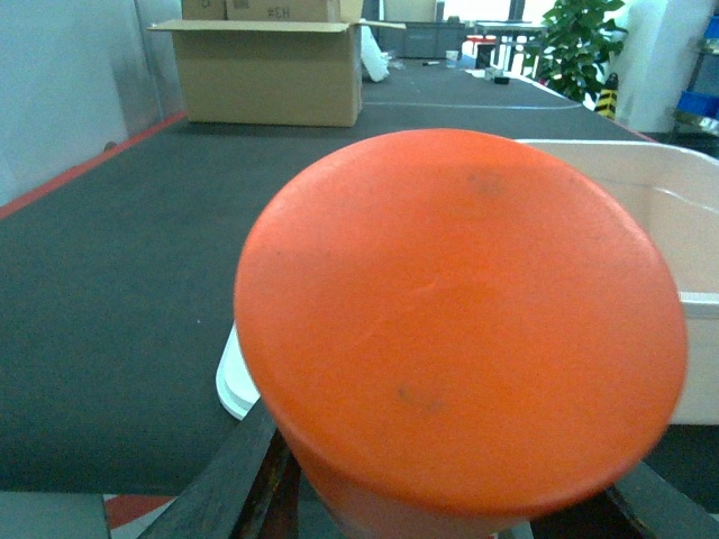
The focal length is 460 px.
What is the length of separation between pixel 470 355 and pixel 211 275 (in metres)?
0.538

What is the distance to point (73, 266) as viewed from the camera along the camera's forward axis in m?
0.576

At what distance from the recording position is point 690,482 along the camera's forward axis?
345mm

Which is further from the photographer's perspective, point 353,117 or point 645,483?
point 353,117

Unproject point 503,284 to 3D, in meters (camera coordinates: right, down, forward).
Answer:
(0.019, 0.001, 0.064)

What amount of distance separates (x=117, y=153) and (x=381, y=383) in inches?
44.87

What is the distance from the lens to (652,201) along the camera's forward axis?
0.531 metres

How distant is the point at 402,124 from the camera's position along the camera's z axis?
4.200ft

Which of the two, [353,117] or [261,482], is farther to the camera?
[353,117]

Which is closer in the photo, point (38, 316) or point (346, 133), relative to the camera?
point (38, 316)

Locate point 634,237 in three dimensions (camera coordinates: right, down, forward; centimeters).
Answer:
(4.0, -0.6, 6.7)

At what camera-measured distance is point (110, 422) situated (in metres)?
0.377

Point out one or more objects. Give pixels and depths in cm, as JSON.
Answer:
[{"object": "capacitor", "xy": [462, 327], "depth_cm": 6.2}, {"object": "box", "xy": [686, 225], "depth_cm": 48.5}]

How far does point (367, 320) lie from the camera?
6.3cm

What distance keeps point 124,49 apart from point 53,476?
42.87 inches

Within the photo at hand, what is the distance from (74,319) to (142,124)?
89.8 cm

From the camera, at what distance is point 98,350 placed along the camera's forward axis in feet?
1.442

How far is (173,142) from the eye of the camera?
1.082 metres
